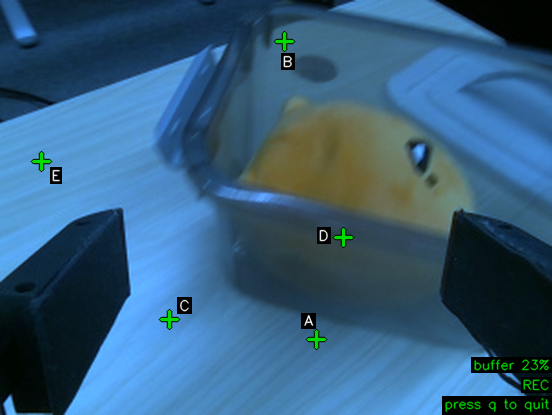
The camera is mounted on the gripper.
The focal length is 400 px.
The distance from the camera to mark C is 10.0 inches.
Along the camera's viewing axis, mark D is 7.1 inches out.
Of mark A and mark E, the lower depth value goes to mark A.
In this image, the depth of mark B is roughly 10.5 inches.
